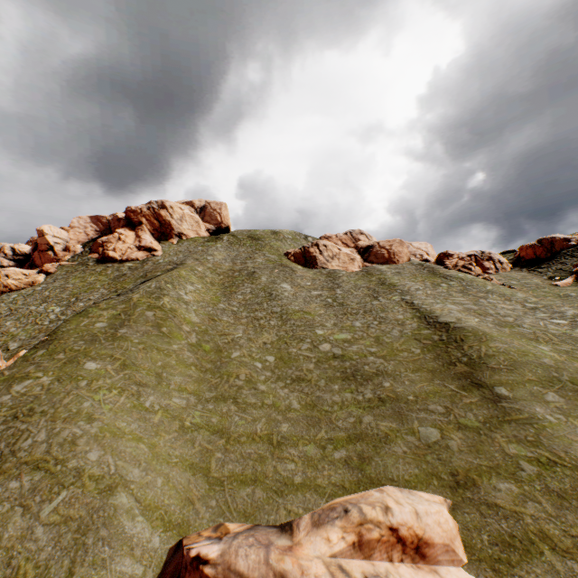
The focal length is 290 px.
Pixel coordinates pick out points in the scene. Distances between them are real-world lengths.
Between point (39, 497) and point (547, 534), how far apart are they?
21265 mm

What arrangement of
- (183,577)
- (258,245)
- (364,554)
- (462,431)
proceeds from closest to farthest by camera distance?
1. (183,577)
2. (364,554)
3. (462,431)
4. (258,245)

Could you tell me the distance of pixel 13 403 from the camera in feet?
59.6

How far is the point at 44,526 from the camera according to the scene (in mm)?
11734

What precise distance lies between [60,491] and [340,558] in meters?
12.3

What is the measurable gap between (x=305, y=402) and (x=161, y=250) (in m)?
54.5

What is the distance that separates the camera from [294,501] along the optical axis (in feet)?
47.4

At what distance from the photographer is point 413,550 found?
35.7 feet

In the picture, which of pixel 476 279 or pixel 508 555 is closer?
pixel 508 555

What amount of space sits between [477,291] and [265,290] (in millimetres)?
29490

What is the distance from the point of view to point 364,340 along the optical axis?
29.9 metres

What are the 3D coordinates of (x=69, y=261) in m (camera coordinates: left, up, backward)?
(45.82, 5.76, -60.47)

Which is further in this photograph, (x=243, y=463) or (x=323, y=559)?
(x=243, y=463)

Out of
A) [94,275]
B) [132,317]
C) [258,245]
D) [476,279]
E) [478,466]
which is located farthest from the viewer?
[258,245]

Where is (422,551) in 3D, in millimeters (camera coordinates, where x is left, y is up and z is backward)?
(-5042, -9929, -10938)

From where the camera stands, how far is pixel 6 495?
41.1ft

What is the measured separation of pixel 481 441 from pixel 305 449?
1000 centimetres

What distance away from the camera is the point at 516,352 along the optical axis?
75.5 feet

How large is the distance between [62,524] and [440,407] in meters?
20.8

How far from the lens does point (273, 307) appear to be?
1516 inches

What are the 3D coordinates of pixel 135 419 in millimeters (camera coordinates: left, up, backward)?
(9551, -8142, -18031)

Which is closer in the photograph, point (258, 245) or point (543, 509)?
point (543, 509)

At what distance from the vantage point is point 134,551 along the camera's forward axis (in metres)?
11.6
